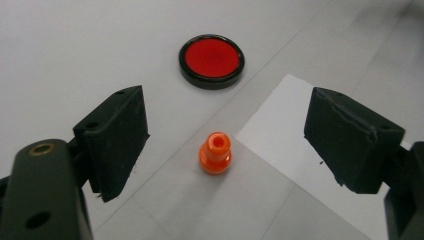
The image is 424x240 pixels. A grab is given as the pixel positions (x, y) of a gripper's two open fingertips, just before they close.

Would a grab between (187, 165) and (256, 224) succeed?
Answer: No

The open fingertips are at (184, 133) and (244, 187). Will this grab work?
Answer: Yes

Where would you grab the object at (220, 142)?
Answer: [[187, 180], [241, 138]]

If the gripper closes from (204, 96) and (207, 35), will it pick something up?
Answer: Yes

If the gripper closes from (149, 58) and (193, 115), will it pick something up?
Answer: No

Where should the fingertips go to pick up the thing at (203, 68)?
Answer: [[169, 58], [252, 68]]

